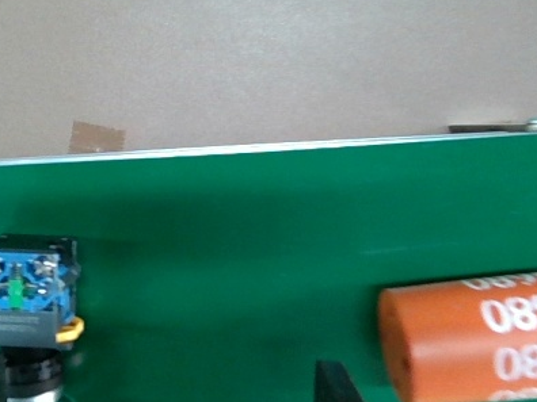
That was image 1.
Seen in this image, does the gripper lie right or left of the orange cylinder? left
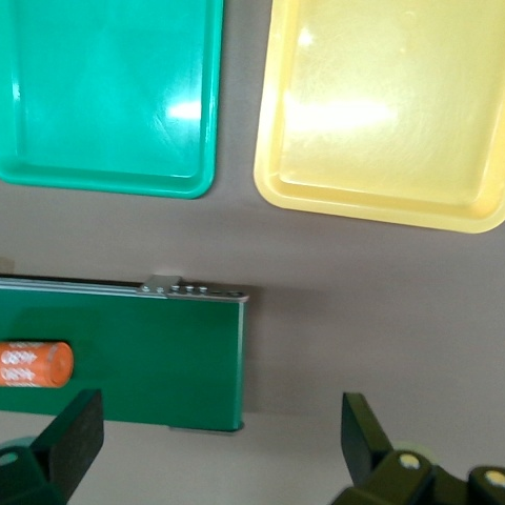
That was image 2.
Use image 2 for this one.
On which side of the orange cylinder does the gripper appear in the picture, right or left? right
